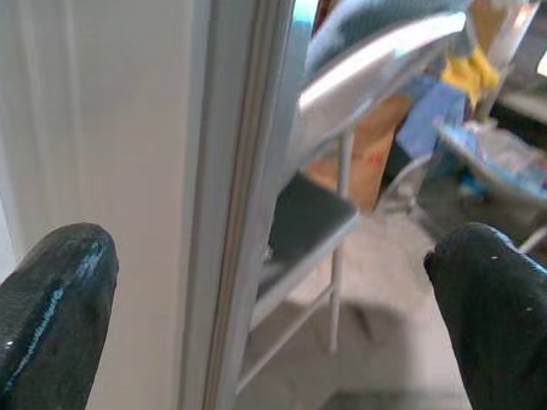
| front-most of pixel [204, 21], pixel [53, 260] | Pixel [53, 260]. |
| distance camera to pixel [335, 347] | 1.07 meters. |
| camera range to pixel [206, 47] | 0.20 meters. |
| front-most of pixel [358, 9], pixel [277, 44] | Pixel [277, 44]. |
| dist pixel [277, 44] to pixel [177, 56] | 0.04 meters. |
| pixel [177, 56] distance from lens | 0.19 meters. |
